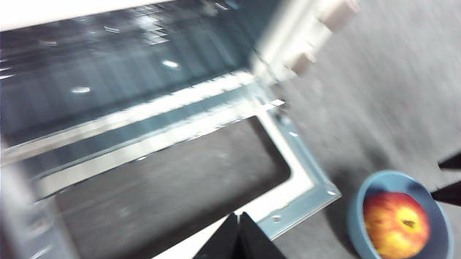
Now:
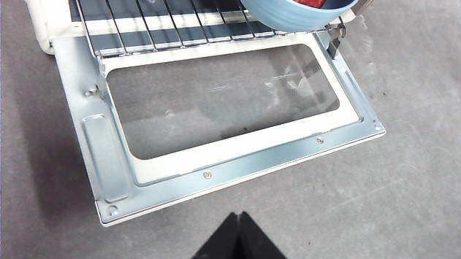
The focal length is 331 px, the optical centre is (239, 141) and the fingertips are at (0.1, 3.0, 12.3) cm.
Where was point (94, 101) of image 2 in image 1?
[40, 233]
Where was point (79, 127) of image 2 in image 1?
out of view
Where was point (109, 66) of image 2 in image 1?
[53, 188]
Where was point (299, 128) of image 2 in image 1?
[258, 207]
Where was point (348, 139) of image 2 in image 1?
[305, 211]
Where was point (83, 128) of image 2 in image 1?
out of view
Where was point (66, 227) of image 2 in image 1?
out of view
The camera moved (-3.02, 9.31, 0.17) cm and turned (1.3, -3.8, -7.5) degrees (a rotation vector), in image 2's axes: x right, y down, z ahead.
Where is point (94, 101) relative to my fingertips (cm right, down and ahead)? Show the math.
Same point in image 1: (40, 233)
Lens distortion: small
Without the rotation = (40, 233) rotated by (-1.3, 3.8, 7.5) degrees = (57, 213)
Shift in y = 213 - 101 = 112 px
Pixels from centre = 213 - 141 = 72 px
Depth = (focal length · move down - pixels from centre · move ahead) / shift = (331 · 9.31 - 72 · 0.17) / 112 = (3081.61 - 12.24) / 112 = 3069.37 / 112 = 27.4 cm
Right of the camera ≈ -11.9 cm
Down from the camera ≈ -3.2 cm
From the fingertips = (right, down, depth) - fingertips = (-11.9, -3.2, 27.4) - (0.1, 3.0, 12.3) = (-12.0, -6.2, 15.1) cm
Between the fingers? no
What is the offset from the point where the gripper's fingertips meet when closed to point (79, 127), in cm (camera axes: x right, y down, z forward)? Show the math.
Same point in image 1: out of view, so can't triangulate
Depth by eye ≈ 25.6 cm
Right of the camera ≈ -12.2 cm
Down from the camera ≈ -1.1 cm
From the fingertips = (right, down, depth) - fingertips = (-12.2, -1.1, 25.6) - (0.1, 3.0, 12.3) = (-12.3, -4.1, 13.3) cm
Between the fingers? no
